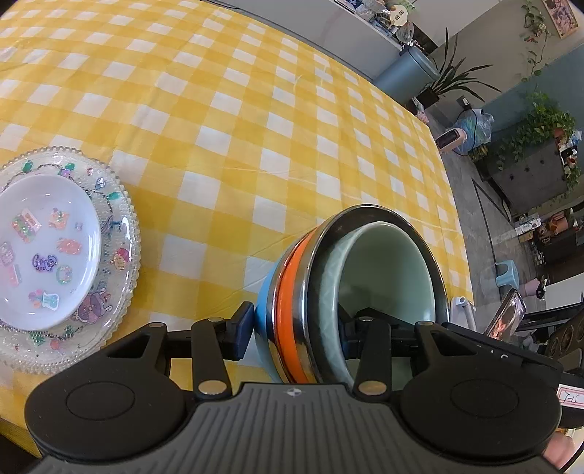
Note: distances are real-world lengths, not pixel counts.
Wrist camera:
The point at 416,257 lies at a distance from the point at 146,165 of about 8.4 in.
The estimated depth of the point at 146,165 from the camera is 7.5 in.
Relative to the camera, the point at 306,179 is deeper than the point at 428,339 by 7.8 in.
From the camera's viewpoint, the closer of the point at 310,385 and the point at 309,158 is the point at 310,385.
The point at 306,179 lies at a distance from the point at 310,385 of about 9.4 in.
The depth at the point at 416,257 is 6.5 in.
